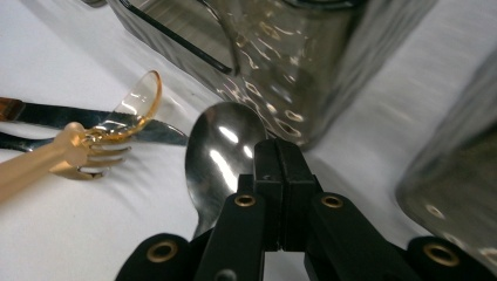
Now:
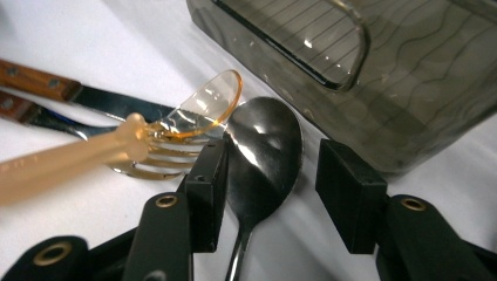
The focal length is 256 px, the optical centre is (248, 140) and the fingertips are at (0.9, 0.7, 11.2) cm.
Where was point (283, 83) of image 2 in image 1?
[202, 73]
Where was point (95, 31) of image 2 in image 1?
[34, 49]
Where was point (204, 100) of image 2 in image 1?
[133, 103]
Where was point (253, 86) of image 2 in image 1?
[183, 81]
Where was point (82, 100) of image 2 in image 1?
[25, 116]
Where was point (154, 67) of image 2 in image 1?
[92, 76]
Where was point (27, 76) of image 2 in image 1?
out of view
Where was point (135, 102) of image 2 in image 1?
[74, 112]
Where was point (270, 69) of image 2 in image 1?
[190, 64]
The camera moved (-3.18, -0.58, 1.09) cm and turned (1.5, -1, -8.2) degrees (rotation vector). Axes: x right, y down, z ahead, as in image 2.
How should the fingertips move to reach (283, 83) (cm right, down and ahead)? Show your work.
In image 1: (202, 73)
Lens distortion: small
Corrected for the turn = (202, 73) rotated by (-1.5, 1, 8.2) degrees = (216, 75)
Disparity in x = 216 - 283 = -67 px
Pixels from centre = 216 - 248 = -32 px
Depth = (focal length · move right - pixels from centre · move ahead) / disparity = (256 · (-3.18) - (-32) · 1.09) / (-67) = (-814.08 - (-34.88)) / (-67) = -779.2 / (-67) = 11.6 cm
Right of the camera = (x - centre x) · depth / focal length = (283 - 248) · 11.6 / 256 = 1.6 cm
Down from the camera = (y - centre y) · depth / focal length = (83 - 140) · 11.6 / 256 = -2.6 cm
Offset = (right, down, depth) - fingertips = (1.6, -2.6, 11.6) - (0.9, 0.7, 11.2) = (0.7, -3.3, 0.4) cm
Between the fingers? no
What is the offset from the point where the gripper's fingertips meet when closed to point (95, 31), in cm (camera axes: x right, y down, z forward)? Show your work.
In image 1: (34, 49)
Lens distortion: small
Corrected for the turn = (34, 49) rotated by (-1.5, 1, 8.2) degrees = (58, 29)
Disparity in x = 58 - 95 = -37 px
Pixels from centre = 58 - 248 = -190 px
Depth = (focal length · move right - pixels from centre · move ahead) / disparity = (256 · (-3.18) - (-190) · 1.09) / (-37) = (-814.08 - (-207.1)) / (-37) = -606.98 / (-37) = 16.4 cm
Right of the camera ≈ -9.9 cm
Down from the camera ≈ -7.1 cm
Offset = (right, down, depth) - fingertips = (-9.9, -7.1, 16.4) - (0.9, 0.7, 11.2) = (-10.8, -7.8, 5.2) cm
Between the fingers? no
